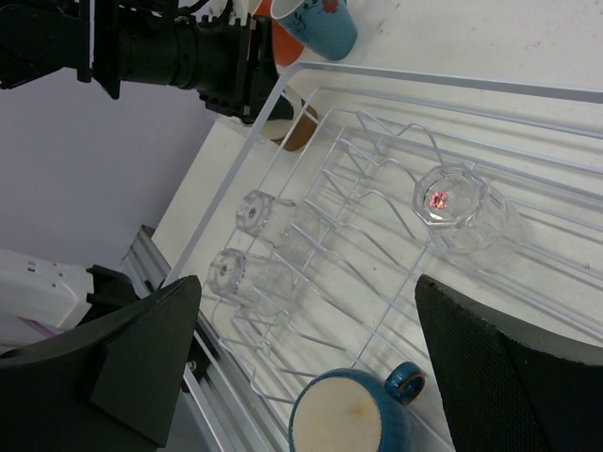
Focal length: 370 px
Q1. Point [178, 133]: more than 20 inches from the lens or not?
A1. yes

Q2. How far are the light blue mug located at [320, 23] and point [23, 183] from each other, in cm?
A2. 53.7 centimeters

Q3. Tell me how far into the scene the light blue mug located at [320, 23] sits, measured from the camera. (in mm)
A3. 455 millimeters

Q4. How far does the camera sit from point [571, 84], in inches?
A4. 11.8 inches

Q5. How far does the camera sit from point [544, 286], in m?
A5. 0.266 meters

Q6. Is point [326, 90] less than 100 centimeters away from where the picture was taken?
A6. yes

